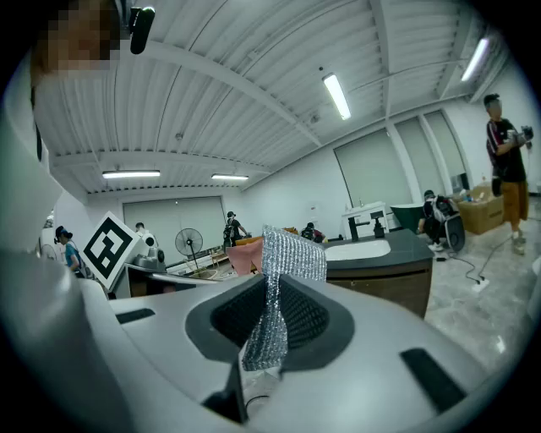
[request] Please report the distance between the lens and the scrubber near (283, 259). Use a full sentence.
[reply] The depth at the scrubber near (283, 259) is 0.11 m.
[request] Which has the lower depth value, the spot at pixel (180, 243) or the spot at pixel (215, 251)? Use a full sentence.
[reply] When the spot at pixel (180, 243) and the spot at pixel (215, 251) are compared by distance to the camera, the closer is the spot at pixel (180, 243).
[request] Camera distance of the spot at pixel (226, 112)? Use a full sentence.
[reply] The depth of the spot at pixel (226, 112) is 1.62 m.
